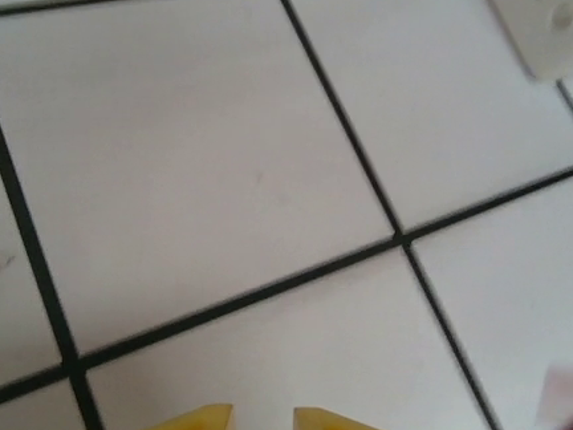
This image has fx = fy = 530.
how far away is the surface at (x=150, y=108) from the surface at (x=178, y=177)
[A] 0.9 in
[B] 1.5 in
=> [A] 0.9 in
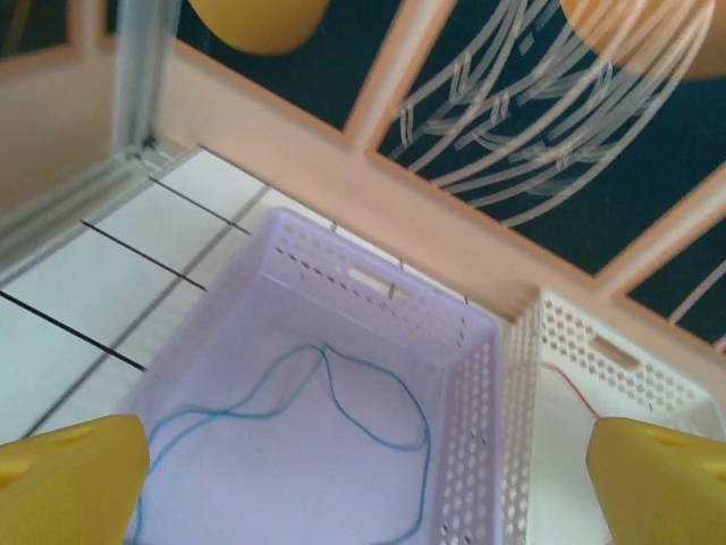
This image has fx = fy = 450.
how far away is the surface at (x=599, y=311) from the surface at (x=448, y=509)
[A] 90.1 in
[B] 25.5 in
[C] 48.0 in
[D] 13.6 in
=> [D] 13.6 in
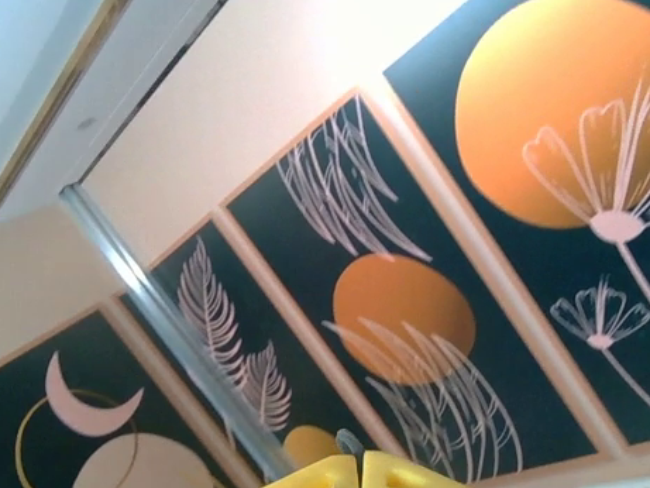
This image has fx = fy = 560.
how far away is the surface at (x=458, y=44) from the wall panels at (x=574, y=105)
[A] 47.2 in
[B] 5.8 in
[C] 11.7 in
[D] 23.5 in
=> [B] 5.8 in
